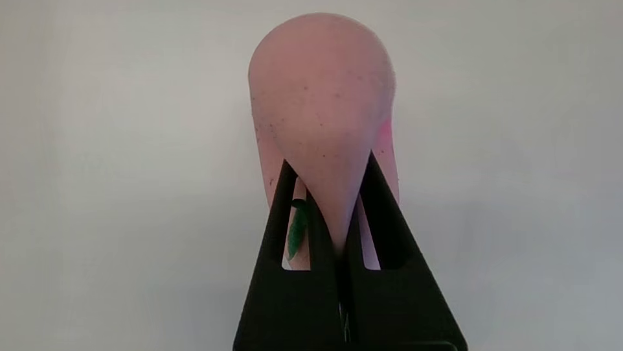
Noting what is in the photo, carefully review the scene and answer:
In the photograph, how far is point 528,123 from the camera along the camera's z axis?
24.2cm

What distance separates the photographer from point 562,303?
0.798 ft

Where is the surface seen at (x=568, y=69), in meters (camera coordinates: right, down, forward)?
(0.146, -0.061, 0.245)

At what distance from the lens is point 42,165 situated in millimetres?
219

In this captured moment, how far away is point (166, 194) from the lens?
8.83 inches

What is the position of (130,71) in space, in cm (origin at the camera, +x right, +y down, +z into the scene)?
(-10.1, -5.8, 22.3)

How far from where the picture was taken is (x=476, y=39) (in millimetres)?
240

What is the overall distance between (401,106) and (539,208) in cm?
9.6

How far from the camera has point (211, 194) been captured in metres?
0.226

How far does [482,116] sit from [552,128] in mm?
40

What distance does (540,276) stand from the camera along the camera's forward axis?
0.242m

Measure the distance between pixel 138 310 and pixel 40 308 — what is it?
52 millimetres

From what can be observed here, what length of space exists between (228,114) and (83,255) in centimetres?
10.9

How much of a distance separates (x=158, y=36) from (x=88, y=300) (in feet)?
0.487

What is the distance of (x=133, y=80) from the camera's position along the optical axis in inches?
8.78

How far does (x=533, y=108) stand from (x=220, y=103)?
0.580 ft

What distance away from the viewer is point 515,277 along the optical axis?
9.49 inches

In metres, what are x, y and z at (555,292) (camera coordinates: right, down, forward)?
(0.135, 0.064, 0.243)
